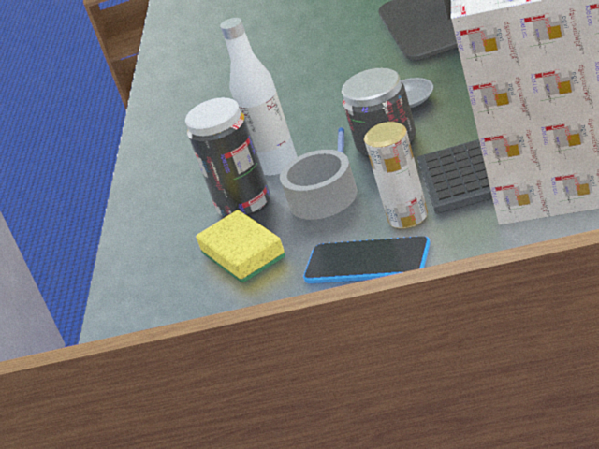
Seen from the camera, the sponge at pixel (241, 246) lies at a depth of 1.70 m.
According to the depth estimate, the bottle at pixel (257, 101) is 1.81 m from the camera.
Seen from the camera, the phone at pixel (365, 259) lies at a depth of 1.64 m.
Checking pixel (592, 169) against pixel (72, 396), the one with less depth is pixel (72, 396).
